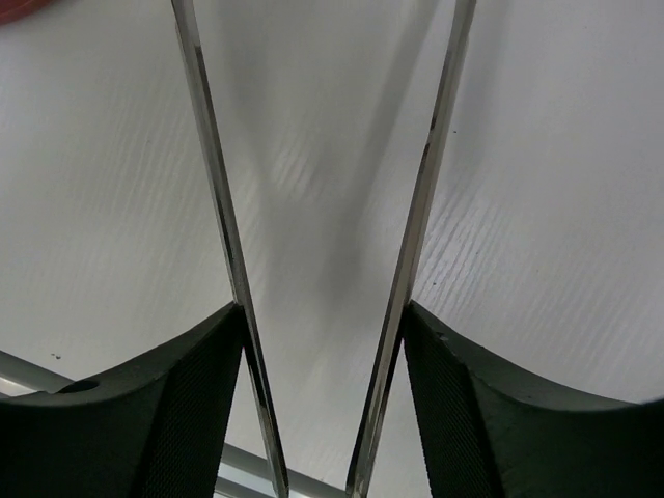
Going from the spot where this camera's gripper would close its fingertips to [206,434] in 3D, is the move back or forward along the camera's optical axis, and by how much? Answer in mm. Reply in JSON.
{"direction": "back", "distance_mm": 43}

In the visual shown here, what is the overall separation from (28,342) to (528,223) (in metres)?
0.25

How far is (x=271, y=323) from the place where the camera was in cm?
19.9

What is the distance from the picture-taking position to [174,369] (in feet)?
0.28

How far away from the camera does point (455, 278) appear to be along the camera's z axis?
193 millimetres

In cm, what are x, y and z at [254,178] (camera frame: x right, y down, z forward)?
(-3.5, -3.3, 18.5)

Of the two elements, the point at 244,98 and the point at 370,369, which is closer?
the point at 244,98

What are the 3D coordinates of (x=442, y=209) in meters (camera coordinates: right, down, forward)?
(0.051, -0.020, 0.186)

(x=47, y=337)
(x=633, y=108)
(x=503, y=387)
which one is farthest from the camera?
(x=47, y=337)

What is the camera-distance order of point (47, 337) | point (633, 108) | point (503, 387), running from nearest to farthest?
1. point (503, 387)
2. point (633, 108)
3. point (47, 337)

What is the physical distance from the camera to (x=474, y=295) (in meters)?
0.19

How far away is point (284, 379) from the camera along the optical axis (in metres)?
0.20

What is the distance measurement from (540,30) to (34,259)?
0.830ft

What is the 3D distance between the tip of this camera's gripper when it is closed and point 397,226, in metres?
0.06

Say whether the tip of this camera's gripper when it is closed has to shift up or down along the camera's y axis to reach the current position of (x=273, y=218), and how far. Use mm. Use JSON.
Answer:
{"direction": "up", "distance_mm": 36}

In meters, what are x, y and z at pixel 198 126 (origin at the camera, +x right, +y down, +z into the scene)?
(-0.060, -0.056, 0.181)

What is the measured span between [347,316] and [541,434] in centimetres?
14.4

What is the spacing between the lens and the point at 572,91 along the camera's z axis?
17.6 cm

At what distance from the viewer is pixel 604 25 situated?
0.17 meters

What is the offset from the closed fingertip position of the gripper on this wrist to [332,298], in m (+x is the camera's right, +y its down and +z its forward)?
(0.004, 0.002, 0.047)

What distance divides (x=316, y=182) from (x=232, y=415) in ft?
0.42

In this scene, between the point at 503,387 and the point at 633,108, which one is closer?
the point at 503,387

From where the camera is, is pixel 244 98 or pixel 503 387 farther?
pixel 244 98

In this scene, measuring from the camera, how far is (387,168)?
183 millimetres

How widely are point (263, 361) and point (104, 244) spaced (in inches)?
3.73

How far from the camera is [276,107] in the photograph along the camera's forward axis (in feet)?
0.59

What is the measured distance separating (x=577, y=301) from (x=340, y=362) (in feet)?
0.39
